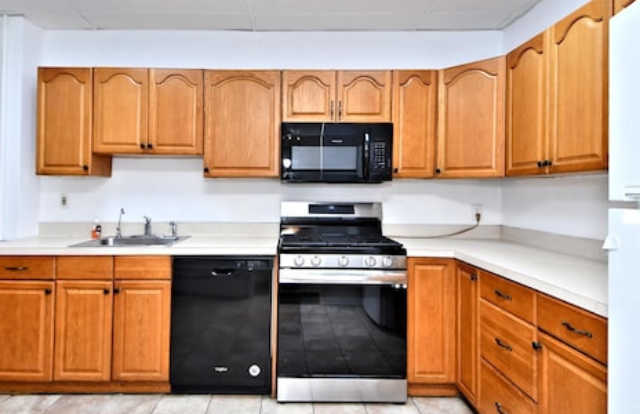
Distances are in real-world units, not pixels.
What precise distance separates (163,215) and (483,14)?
2755 millimetres

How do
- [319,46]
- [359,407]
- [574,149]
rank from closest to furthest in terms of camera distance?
[574,149] → [359,407] → [319,46]

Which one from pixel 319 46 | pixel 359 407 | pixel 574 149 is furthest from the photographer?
pixel 319 46

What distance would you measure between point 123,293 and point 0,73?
1.79 m

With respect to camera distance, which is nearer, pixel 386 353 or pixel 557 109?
pixel 557 109

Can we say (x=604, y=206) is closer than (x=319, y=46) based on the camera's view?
Yes

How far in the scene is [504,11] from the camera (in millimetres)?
2825

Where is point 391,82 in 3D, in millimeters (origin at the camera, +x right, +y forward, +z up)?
(491, 2817, 867)

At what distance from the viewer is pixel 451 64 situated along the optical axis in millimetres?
3148

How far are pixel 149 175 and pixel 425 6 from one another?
7.62 feet

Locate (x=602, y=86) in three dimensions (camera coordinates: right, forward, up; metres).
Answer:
(1.17, 1.71, 0.50)

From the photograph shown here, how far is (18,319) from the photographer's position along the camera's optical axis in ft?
8.02

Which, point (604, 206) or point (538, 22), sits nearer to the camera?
point (604, 206)

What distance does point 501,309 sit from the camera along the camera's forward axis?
2.05 meters

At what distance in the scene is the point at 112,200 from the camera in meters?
3.08

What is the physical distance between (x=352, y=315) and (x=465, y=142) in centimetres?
135

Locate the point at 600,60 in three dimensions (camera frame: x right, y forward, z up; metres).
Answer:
(1.17, 1.71, 0.61)

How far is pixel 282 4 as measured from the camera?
2676mm

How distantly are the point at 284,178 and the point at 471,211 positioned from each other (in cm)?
149

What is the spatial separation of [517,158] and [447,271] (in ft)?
2.60

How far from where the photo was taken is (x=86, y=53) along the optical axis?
3.08 meters

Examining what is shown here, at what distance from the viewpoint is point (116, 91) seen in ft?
9.06

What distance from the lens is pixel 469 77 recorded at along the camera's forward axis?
2683 millimetres
